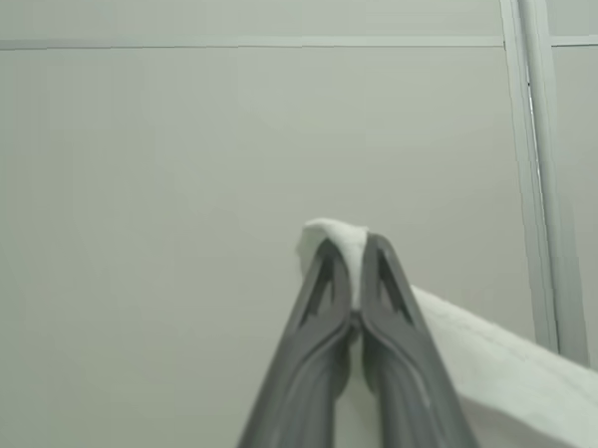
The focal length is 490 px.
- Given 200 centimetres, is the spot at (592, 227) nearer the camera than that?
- yes
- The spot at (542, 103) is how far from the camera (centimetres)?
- 73.3 centimetres
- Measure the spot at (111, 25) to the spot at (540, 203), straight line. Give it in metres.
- 0.752 metres
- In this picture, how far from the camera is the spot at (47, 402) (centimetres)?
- 69.9 centimetres
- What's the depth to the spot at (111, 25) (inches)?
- 33.3 inches
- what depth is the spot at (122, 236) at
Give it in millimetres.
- 748 millimetres
